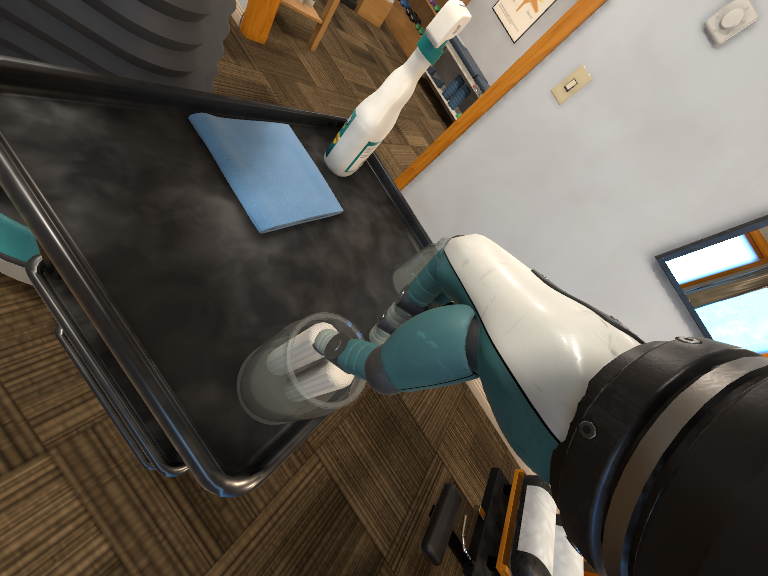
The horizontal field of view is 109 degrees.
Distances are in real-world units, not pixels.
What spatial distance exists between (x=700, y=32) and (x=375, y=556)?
6.807ft

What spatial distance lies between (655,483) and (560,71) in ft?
4.833

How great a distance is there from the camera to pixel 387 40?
3.938 metres

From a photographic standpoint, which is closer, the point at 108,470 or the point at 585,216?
the point at 108,470

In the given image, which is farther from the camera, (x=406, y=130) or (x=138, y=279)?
(x=406, y=130)

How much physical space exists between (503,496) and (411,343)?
128.9 cm

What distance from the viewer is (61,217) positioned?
0.710 ft

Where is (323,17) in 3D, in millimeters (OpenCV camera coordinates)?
(-473, -2117, 2130)

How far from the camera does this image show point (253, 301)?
11.41 inches

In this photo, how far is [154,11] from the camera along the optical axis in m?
0.366

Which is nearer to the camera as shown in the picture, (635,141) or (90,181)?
(90,181)

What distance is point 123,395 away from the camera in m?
0.419

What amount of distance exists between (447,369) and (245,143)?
39.9 centimetres

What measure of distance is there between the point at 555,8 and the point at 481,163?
4010 mm

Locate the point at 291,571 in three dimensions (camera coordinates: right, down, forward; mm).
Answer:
(-285, 874, 839)

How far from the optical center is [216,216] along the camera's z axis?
0.301 m

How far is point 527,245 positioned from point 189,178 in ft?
4.541

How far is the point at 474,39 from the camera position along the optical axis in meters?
3.993

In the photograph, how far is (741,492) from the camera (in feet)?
0.122

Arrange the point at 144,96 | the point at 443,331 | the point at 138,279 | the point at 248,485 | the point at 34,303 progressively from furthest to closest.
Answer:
1. the point at 34,303
2. the point at 144,96
3. the point at 138,279
4. the point at 248,485
5. the point at 443,331

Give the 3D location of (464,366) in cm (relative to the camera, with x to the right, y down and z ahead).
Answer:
(2.8, 2.7, 9.4)

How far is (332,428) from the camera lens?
1.104 metres

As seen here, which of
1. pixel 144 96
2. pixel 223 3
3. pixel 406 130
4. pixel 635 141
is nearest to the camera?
pixel 144 96
